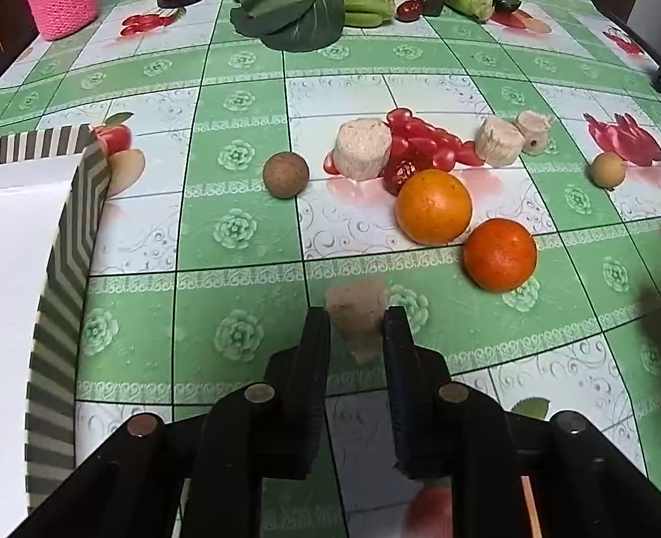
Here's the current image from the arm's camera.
Of the pair point (658, 196) and the striped box located at (65, 221), the one farther out is point (658, 196).
Out of point (434, 405) and the brown round fruit located at (286, 175), closest to the camera is point (434, 405).
The straight-line distance between the striped box located at (65, 221) and the brown round fruit located at (286, 175) is 102 mm.
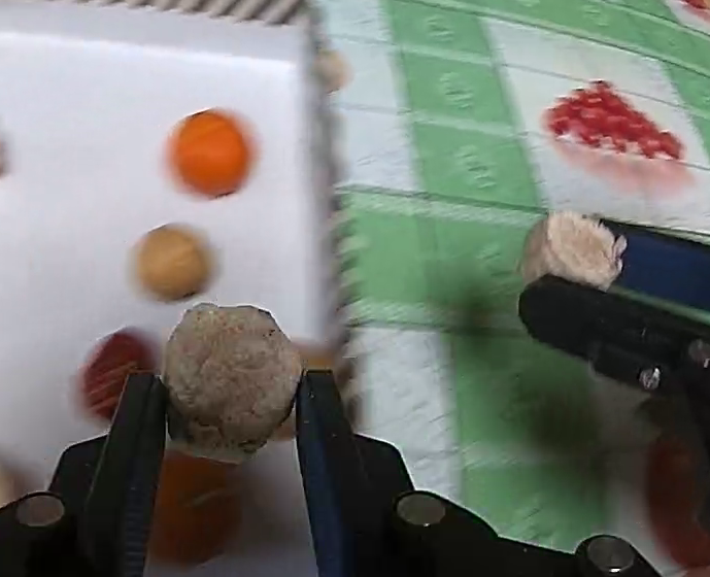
Of the pair point (638, 267) and the white tray located at (95, 46), the one farther out is the white tray located at (95, 46).
Out of point (41, 31) and point (309, 375), closest to the camera is point (309, 375).
The straight-line distance between point (207, 411) and the white tray located at (95, 46) is 200 mm.
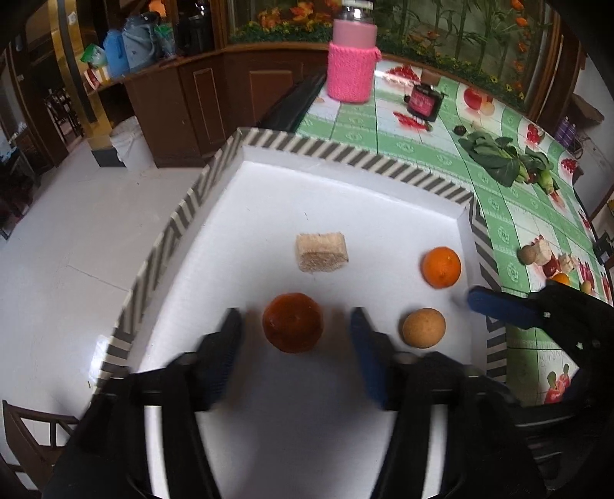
Of the pair the dark orange fruit located at (292, 322) and the pink knit-covered jar located at (352, 57), the one farther out is the pink knit-covered jar.
Out of the beige block located at (321, 251) and the small dark jar located at (421, 103), closest to the camera is the beige block.
The straight-line distance between the small dark jar located at (421, 103) and the green checked tablecloth located at (414, 142) is 111 mm.
